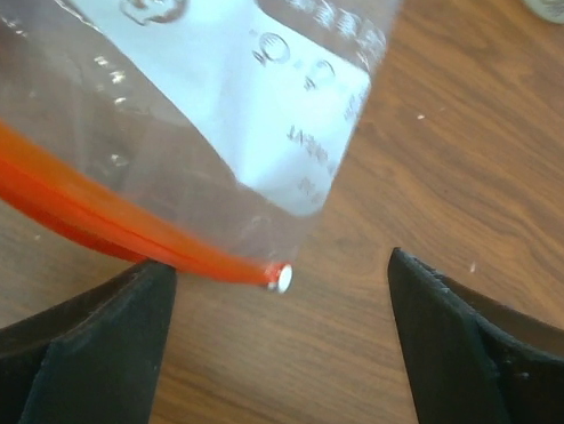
Measured in 3D, the distance from the spot at pixel x=372, y=138 to the spot at pixel x=480, y=312 is 23.0 cm.
Between the spot at pixel x=480, y=312 and the spot at pixel x=372, y=138, the more distant from the lens is the spot at pixel x=372, y=138.
Seen from the camera, the spot at pixel x=96, y=421 lies at a depth of 8.7 cm.
Between the spot at pixel x=125, y=302 and the spot at pixel x=293, y=254, the one that lies farther from the camera is the spot at pixel x=293, y=254.
